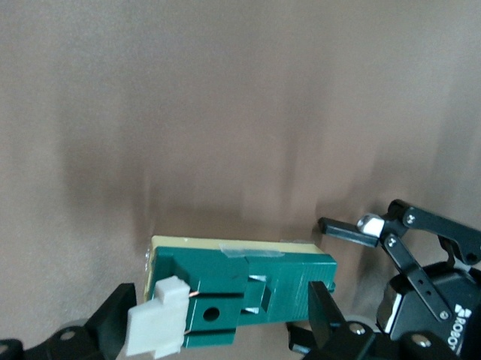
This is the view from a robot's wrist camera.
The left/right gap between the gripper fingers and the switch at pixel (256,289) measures 2 cm right.
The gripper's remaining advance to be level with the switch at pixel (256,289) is 1 cm.
